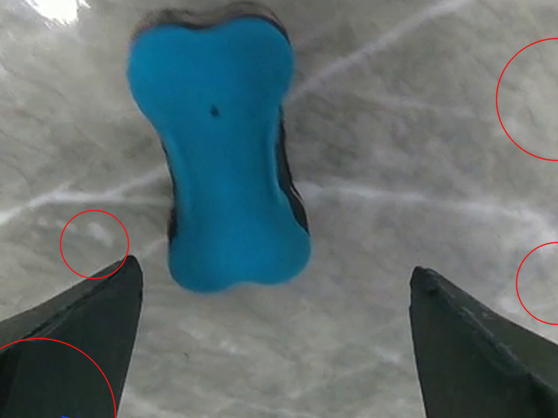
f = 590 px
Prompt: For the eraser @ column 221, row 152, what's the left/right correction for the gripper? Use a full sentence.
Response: The side offset from the fingertips to the eraser @ column 221, row 152 works out to 1.2cm left.

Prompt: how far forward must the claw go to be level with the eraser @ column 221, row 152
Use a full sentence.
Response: Along the gripper's pointing direction, the eraser @ column 221, row 152 lies ahead of the fingertips by 1.7cm.

